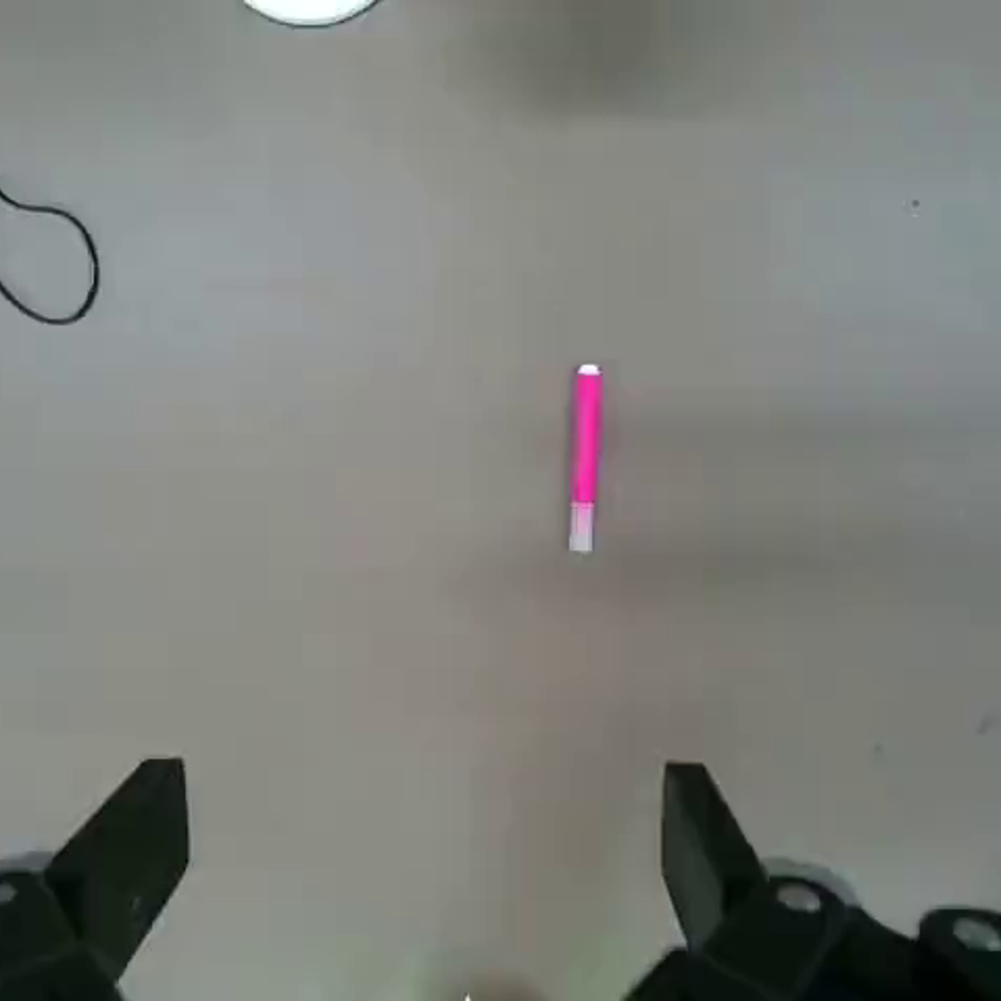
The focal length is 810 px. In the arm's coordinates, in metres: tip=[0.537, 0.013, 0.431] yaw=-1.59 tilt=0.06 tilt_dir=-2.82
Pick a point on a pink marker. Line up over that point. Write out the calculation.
Pink marker: at (587, 376)
Where the gripper would land: (459, 472)
Offset right in the picture ~ 0.088 m
Offset up in the picture ~ 0.069 m
Picture right, in the arm's axes = (cos(yaw), sin(yaw)) = (cos(-1.59), sin(-1.59)) = (-0.019, -1.000)
Picture up, in the arm's axes = (-sin(yaw), cos(yaw)) = (1.000, -0.019)
Move = offset right * picture right + offset up * picture up = 0.088 * (-0.019, -1.000) + 0.069 * (1.000, -0.019) = (0.067, -0.089) m
Target = tip + move = (0.537, 0.013) + (0.067, -0.089) = (0.604, -0.076) m
Length of the move = sqrt(0.067**2 + (-0.089)**2) = 0.111 m
Lined up to begin with (within 0.02 m)? 0.111 >= 0.02, so no
